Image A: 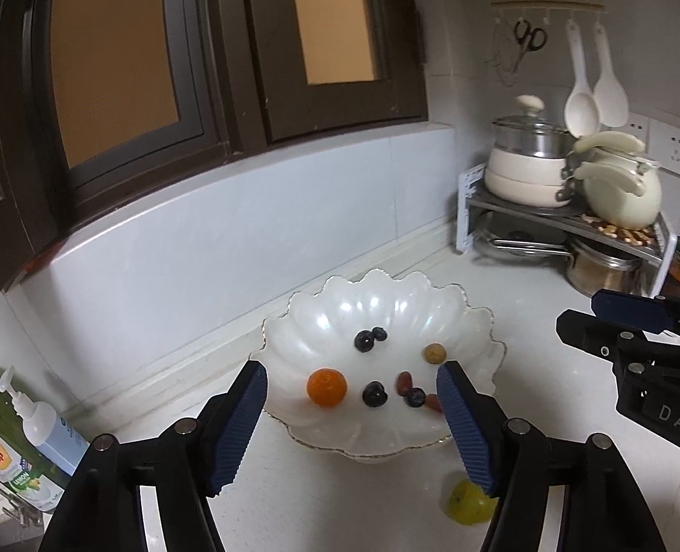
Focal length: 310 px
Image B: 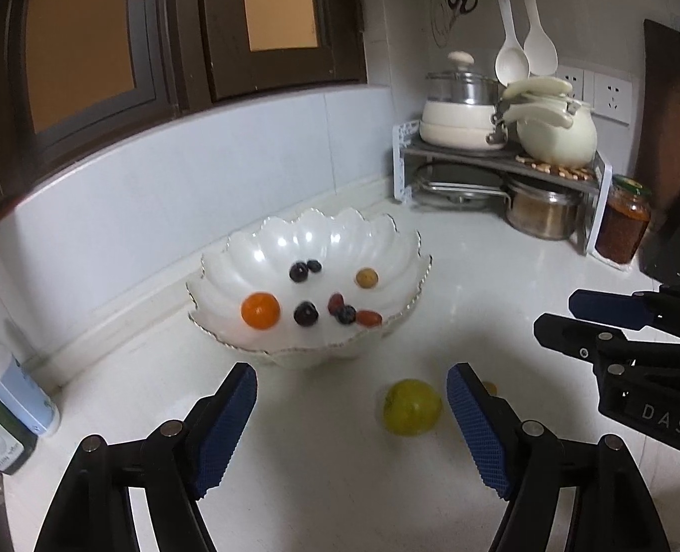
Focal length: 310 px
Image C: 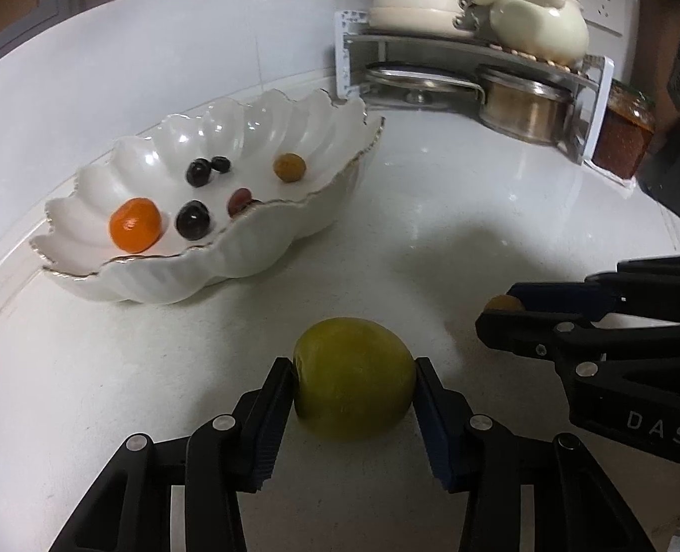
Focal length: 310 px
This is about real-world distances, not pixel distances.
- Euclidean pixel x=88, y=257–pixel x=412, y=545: 26.4 centimeters
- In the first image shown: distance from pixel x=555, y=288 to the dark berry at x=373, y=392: 38.2 centimeters
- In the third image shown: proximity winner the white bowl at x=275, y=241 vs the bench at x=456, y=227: the white bowl
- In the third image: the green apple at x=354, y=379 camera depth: 9.0 centimeters
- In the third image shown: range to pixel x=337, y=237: 21.1 centimeters
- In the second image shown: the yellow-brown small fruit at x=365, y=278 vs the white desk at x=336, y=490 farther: the yellow-brown small fruit
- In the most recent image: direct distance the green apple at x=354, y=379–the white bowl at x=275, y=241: 8.2 centimeters
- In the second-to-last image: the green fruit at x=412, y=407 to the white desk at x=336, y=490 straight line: 8.9 centimeters
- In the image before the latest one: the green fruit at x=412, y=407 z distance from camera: 20.9 centimeters
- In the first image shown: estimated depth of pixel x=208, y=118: 40.1 centimeters
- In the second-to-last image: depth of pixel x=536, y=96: 36.4 centimeters
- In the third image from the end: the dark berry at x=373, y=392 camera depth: 30.9 centimeters
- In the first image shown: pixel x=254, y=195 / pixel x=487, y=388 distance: 33.5 centimeters
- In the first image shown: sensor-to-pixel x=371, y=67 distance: 46.7 centimeters
